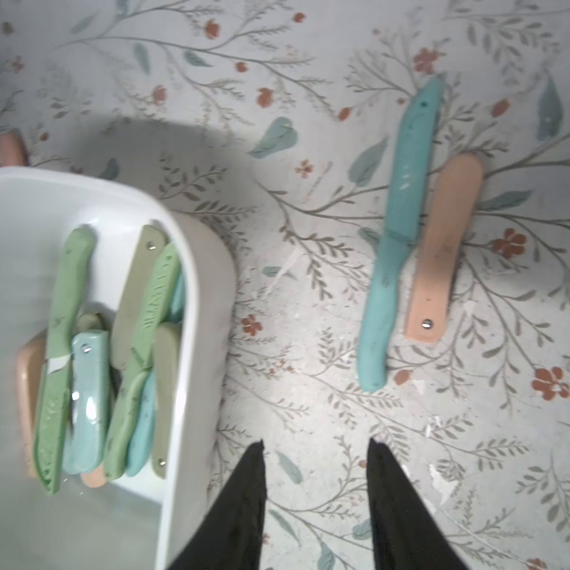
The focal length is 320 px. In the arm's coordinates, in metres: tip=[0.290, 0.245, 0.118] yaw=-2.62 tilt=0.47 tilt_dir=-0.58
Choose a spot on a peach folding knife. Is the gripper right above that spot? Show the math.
Peach folding knife: pixel (441, 247)
Going straight down, the gripper lands at: (362, 363)
Gap right in the picture ~ 0.044 m
Gap up in the picture ~ 0.065 m
Picture right, in the arm's axes = (cos(yaw), sin(yaw)) = (cos(-2.62), sin(-2.62)) = (-0.867, -0.498)
Picture up, in the arm's axes = (-sin(yaw), cos(yaw)) = (0.498, -0.867)
Move = gap right * picture right + gap up * picture up = 0.044 * (-0.867, -0.498) + 0.065 * (0.498, -0.867) = (-0.006, -0.078) m
Goal = tip + move = (0.290, 0.245) + (-0.006, -0.078) = (0.284, 0.167) m
Length of the move = sqrt((-0.006)**2 + (-0.078)**2) = 0.078 m
Lined up (within 0.02 m)? 0.078 >= 0.02, so no
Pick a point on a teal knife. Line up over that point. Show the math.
Teal knife: pixel (401, 232)
Going straight down, the gripper lands at: (362, 363)
Gap right in the picture ~ 0.022 m
Gap up in the picture ~ 0.073 m
Picture right, in the arm's axes = (cos(yaw), sin(yaw)) = (cos(-2.62), sin(-2.62)) = (-0.867, -0.498)
Picture up, in the arm's axes = (-sin(yaw), cos(yaw)) = (0.498, -0.867)
Move = gap right * picture right + gap up * picture up = 0.022 * (-0.867, -0.498) + 0.073 * (0.498, -0.867) = (0.017, -0.074) m
Goal = tip + move = (0.290, 0.245) + (0.017, -0.074) = (0.307, 0.171) m
Length of the move = sqrt(0.017**2 + (-0.074)**2) = 0.076 m
Lined up to begin with (within 0.02 m)? 0.076 >= 0.02, so no
